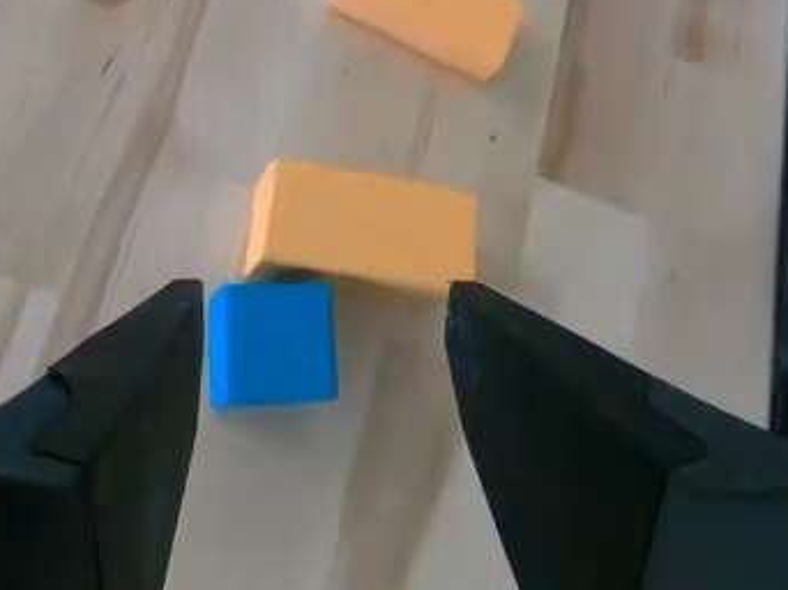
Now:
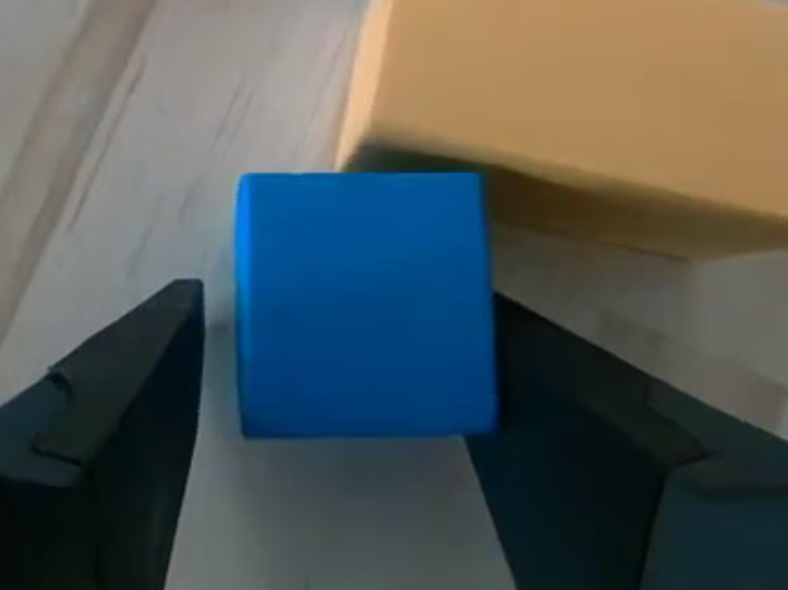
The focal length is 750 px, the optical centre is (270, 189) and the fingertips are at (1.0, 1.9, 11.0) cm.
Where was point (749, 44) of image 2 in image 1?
[432, 212]
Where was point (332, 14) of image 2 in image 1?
[239, 186]
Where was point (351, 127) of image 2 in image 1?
[252, 252]
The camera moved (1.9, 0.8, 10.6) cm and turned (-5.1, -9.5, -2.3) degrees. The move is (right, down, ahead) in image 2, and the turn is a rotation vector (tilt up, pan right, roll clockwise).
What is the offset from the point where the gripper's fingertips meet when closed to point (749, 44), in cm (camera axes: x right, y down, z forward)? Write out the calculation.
Match in image 1: (432, 212)
Lens distortion: small
With the camera's turn undone = (432, 212) rotated by (5.1, 9.5, 2.3) degrees = (569, 154)
Disparity in x = 569 - 749 = -180 px
Pixels from centre = 569 - 270 = 299 px
Depth = (focal length × move right - pixels from centre × move ahead) / disparity = (750 × 1.9 - 299 × 10.6) / (-180) = (1425 - 3169.4) / (-180) = -1744.4 / (-180) = 9.7 cm
Right of the camera = (x - centre x) × depth / focal length = (749 - 270) × 9.7 / 750 = 6.2 cm
Down from the camera = (y - centre y) × depth / focal length = (44 - 189) × 9.7 / 750 = -1.9 cm
Offset = (right, down, depth) - fingertips = (6.2, -1.9, 9.7) - (1.0, 1.9, 11.0) = (5.2, -3.8, -1.3) cm
Between the fingers? no
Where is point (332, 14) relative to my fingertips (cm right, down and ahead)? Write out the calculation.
Match in image 1: (239, 186)
Lens distortion: small
With the camera's turn undone = (239, 186) rotated by (5.1, 9.5, 2.3) degrees = (366, 120)
Disparity in y = 120 - 14 = 106 px
Pixels from centre = 120 - 189 = -69 px
Depth = (focal length × move down - pixels from centre × move ahead) / disparity = (750 × 0.8 - (-69) × 10.6) / 106 = (600 - (-731.4)) / 106 = 1331.4 / 106 = 12.6 cm
Right of the camera = (x - centre x) × depth / focal length = (332 - 270) × 12.6 / 750 = 1.0 cm
Down from the camera = (y - centre y) × depth / focal length = (14 - 189) × 12.6 / 750 = -2.9 cm
Offset = (right, down, depth) - fingertips = (1.0, -2.9, 12.6) - (1.0, 1.9, 11.0) = (0.0, -4.8, 1.6) cm
Between the fingers? no
